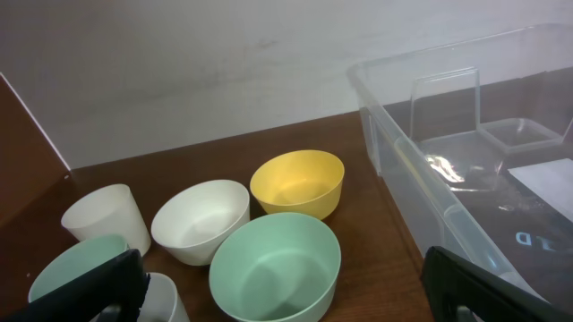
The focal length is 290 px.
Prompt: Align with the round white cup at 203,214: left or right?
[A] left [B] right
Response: [A] left

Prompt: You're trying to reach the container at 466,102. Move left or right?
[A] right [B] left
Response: [A] right

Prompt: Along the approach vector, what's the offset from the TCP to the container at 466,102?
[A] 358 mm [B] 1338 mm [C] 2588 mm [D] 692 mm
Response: [A] 358 mm

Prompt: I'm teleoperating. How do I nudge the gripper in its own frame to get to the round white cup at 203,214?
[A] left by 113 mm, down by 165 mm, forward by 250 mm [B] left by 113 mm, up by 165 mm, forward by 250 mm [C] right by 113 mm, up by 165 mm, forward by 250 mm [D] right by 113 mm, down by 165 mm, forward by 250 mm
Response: [A] left by 113 mm, down by 165 mm, forward by 250 mm

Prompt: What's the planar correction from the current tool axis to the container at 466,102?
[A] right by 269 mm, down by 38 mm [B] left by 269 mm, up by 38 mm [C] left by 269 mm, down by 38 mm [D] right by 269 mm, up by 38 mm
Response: [A] right by 269 mm, down by 38 mm

